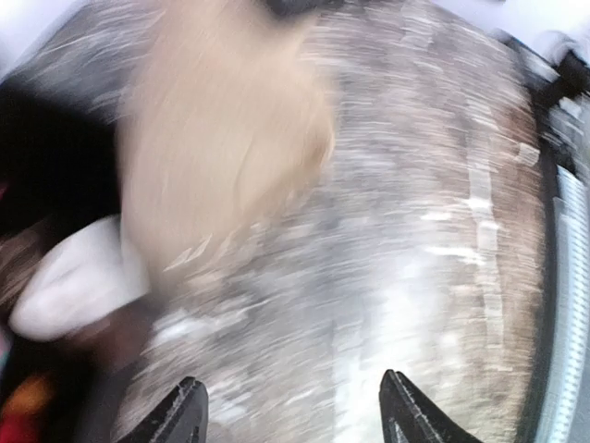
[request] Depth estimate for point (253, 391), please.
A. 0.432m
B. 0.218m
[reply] B
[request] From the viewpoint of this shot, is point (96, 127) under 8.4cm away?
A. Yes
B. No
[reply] B
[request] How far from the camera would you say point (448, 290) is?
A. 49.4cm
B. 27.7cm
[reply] B
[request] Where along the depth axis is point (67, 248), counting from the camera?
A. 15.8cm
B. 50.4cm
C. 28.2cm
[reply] A
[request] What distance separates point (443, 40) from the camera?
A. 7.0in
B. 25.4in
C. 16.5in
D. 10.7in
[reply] C
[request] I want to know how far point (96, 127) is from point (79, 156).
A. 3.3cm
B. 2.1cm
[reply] A
